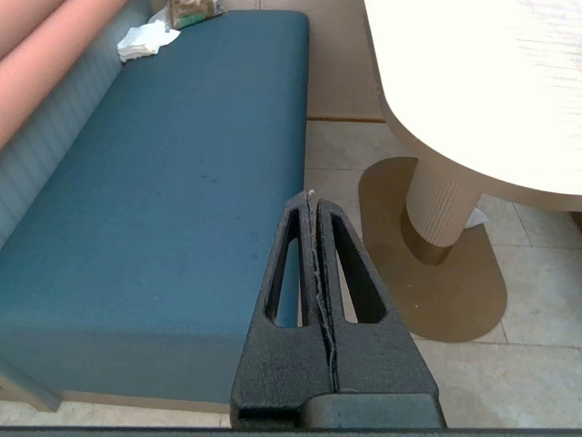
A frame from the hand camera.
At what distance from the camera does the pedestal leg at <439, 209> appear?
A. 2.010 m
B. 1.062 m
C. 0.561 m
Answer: B. 1.062 m
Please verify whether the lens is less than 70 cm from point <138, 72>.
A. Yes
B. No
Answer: B. No
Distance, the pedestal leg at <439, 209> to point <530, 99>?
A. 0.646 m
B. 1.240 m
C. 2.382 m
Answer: A. 0.646 m
